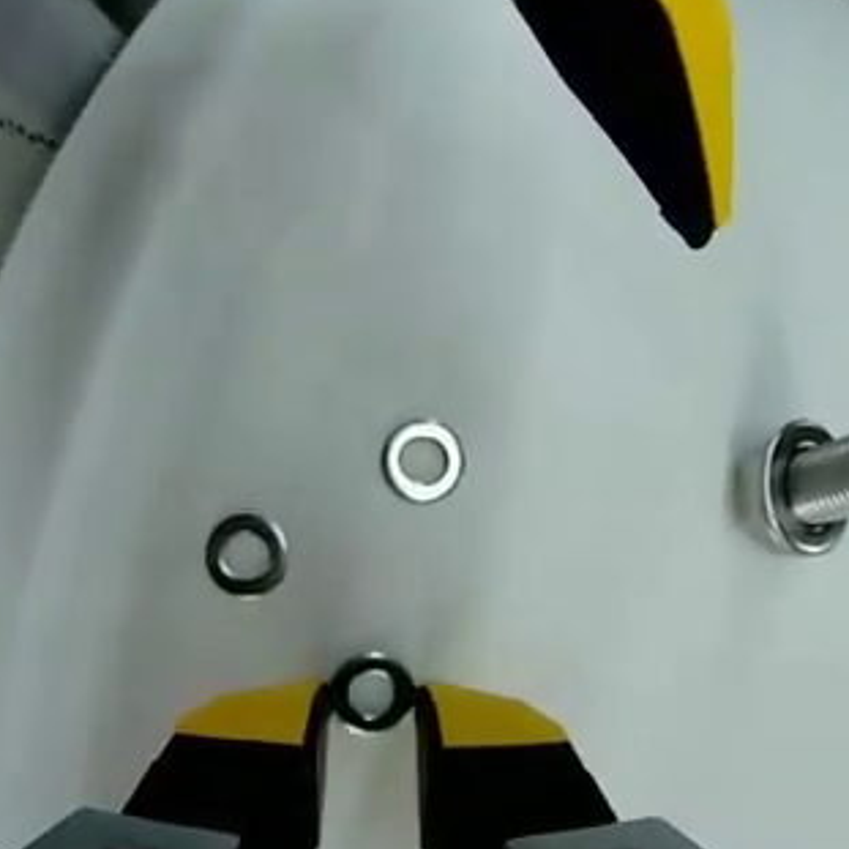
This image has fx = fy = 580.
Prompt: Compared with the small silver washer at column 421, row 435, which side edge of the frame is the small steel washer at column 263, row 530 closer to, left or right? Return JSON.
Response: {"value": "left"}

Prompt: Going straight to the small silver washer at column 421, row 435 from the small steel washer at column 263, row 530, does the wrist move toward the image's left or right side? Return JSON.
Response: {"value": "right"}

